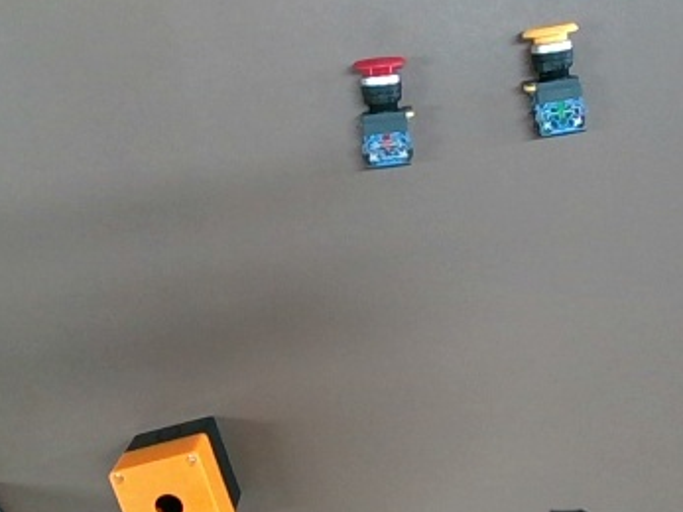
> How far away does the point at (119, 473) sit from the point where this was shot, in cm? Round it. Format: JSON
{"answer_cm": 58}
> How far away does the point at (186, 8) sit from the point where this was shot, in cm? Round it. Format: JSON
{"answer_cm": 56}
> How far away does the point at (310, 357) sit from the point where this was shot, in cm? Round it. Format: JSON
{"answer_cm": 62}
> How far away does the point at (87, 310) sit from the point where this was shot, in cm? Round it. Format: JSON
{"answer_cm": 62}
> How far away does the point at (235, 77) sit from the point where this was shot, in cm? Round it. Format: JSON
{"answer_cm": 57}
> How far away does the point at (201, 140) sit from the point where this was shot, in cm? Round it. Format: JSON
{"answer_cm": 58}
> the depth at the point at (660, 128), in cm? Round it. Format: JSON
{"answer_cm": 56}
